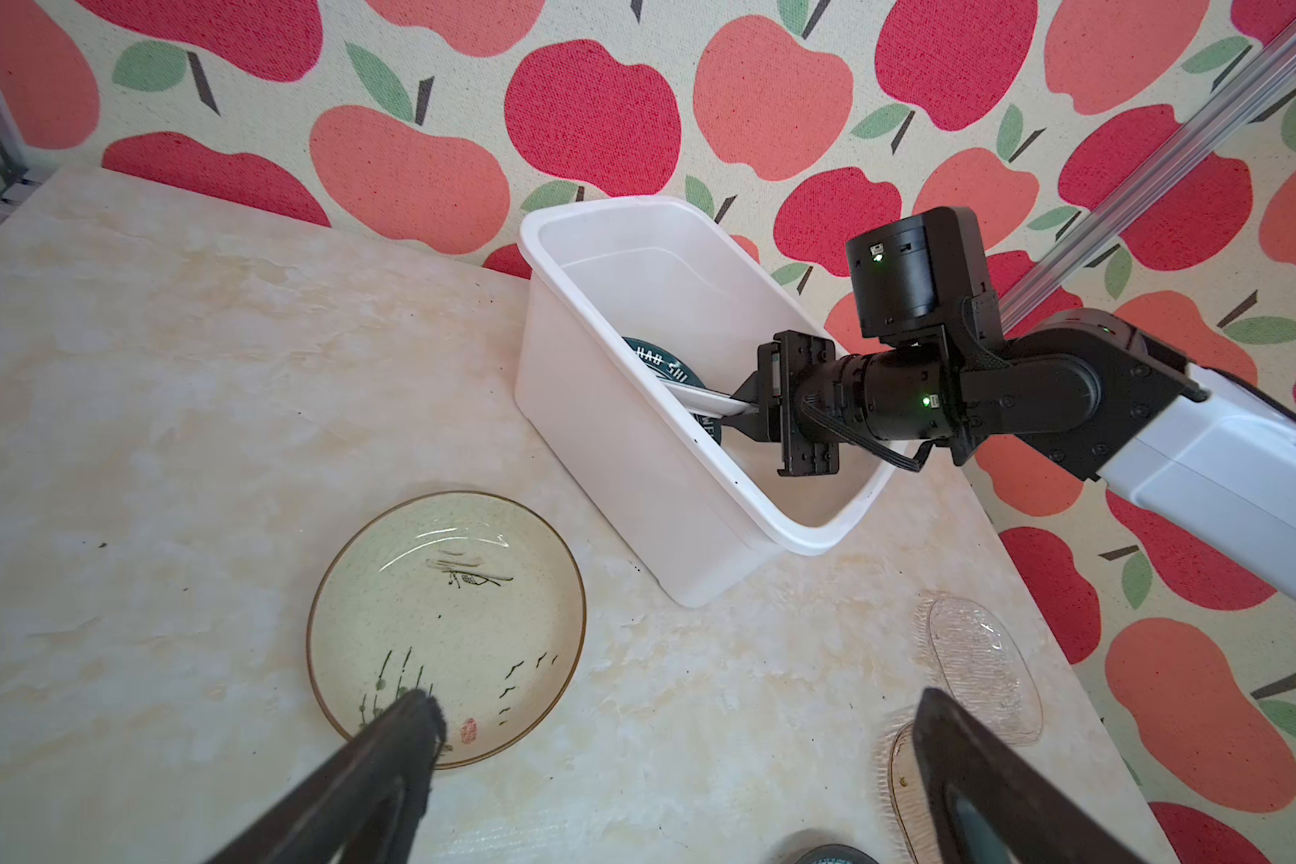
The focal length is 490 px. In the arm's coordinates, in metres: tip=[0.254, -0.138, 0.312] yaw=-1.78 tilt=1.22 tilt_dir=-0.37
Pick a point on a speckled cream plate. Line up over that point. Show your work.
Speckled cream plate: pixel (447, 609)
Going straight down, the gripper lands at: (475, 842)
Offset right in the picture ~ -0.051 m
Offset up in the picture ~ 0.126 m
Picture right, in the arm's axes = (cos(yaw), sin(yaw)) = (cos(-1.78), sin(-1.78)) = (-0.208, -0.978)
Picture up, in the arm's axes = (-sin(yaw), cos(yaw)) = (0.978, -0.208)
Move = offset right * picture right + offset up * picture up = -0.051 * (-0.208, -0.978) + 0.126 * (0.978, -0.208) = (0.134, 0.024) m
New position = tip + move = (0.254, -0.138) + (0.134, 0.024) = (0.388, -0.114) m
Distance to move = sqrt(0.134**2 + 0.024**2) = 0.136 m
Already lined up (within 0.02 m)? 0.136 >= 0.02, so no
